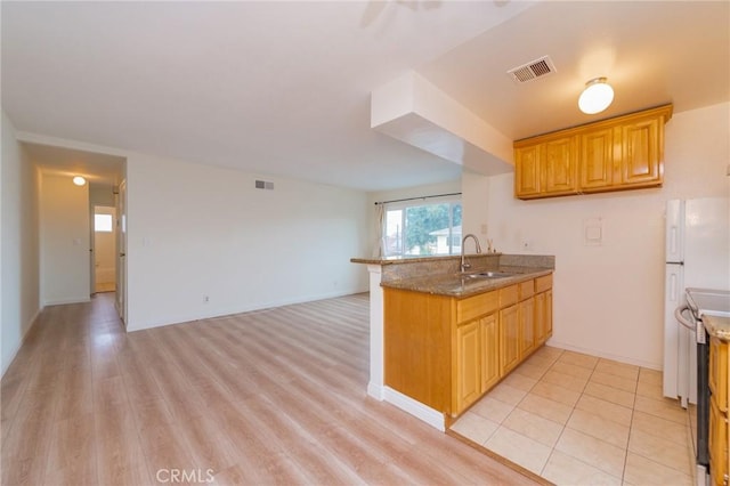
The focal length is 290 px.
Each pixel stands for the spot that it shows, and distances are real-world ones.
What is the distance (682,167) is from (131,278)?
631 cm

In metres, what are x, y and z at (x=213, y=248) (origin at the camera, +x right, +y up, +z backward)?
(-2.45, -0.08, -4.76)

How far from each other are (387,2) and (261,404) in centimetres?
268

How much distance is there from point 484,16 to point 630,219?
261 cm

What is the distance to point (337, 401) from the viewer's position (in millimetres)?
2250

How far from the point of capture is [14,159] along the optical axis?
3.17 m

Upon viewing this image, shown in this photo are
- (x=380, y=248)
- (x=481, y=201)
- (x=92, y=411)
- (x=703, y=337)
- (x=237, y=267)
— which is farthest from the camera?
(x=380, y=248)

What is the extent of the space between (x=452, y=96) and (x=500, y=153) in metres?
1.08

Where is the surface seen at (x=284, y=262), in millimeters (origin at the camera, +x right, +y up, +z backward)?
(-1554, -386, -5664)

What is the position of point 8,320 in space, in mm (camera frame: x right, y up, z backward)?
(-3538, -764, -2910)

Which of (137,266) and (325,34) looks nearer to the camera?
(325,34)

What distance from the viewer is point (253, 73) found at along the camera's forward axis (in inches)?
83.2

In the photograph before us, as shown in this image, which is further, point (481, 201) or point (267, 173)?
point (267, 173)

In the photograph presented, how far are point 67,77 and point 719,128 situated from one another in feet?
17.3

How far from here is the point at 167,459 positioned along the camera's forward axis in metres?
1.65

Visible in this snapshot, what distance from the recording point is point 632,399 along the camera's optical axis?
2.25 meters

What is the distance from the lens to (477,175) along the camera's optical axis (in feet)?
13.1

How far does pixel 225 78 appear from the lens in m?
2.18

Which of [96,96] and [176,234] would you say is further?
[176,234]

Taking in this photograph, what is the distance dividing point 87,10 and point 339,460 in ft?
9.13

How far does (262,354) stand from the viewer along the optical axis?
3.18 metres

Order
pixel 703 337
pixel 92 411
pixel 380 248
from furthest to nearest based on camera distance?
pixel 380 248 > pixel 92 411 > pixel 703 337

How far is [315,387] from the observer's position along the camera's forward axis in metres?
2.46
